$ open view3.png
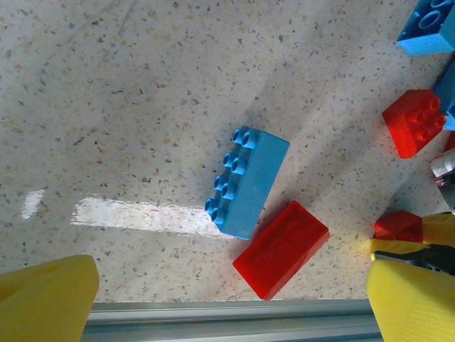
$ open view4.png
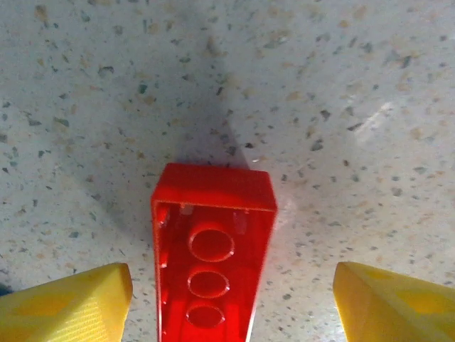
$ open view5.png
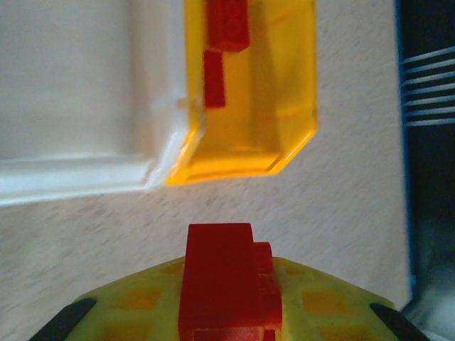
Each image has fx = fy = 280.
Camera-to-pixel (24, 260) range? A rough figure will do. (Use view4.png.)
11cm

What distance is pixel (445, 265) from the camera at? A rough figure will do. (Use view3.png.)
16cm

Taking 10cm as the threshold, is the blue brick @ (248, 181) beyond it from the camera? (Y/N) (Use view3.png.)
Y

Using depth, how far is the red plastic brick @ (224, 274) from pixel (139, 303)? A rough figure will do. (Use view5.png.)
2cm

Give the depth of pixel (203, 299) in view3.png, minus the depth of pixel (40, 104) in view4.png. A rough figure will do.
13cm

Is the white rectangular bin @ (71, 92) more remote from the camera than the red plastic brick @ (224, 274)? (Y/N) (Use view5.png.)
Y

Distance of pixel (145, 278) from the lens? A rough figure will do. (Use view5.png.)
7cm

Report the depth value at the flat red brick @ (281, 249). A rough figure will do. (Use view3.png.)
19cm

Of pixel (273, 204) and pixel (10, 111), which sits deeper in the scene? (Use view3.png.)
Pixel (273, 204)

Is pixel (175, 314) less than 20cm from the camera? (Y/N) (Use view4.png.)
Y

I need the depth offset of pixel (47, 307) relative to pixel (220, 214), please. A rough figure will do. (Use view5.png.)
-8cm

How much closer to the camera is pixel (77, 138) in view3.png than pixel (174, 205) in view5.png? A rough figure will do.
10cm

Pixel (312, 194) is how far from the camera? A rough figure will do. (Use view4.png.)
9cm

